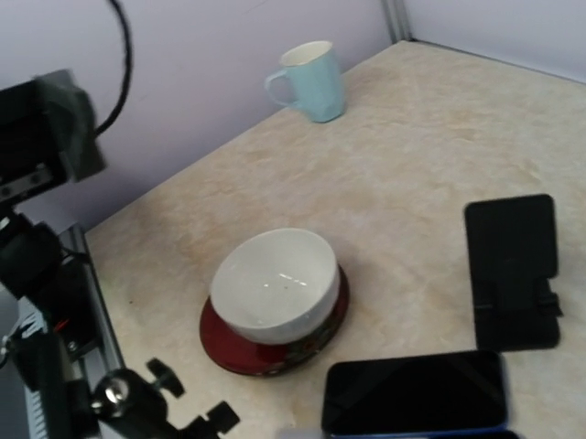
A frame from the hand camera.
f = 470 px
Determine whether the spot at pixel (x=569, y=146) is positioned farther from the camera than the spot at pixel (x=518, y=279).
Yes.
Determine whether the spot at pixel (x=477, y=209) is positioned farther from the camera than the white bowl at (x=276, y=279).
No.
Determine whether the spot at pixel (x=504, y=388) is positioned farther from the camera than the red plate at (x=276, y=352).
No.
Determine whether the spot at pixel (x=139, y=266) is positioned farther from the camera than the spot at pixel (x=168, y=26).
No.
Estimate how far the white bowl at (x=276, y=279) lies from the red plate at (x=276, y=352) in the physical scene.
Around 7.6 centimetres.
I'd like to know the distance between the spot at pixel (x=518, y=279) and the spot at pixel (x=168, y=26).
Around 63.6 centimetres.
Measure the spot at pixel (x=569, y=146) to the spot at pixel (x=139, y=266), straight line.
Around 57.1 centimetres.
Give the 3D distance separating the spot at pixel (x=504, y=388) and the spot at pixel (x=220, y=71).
Around 66.2 centimetres.
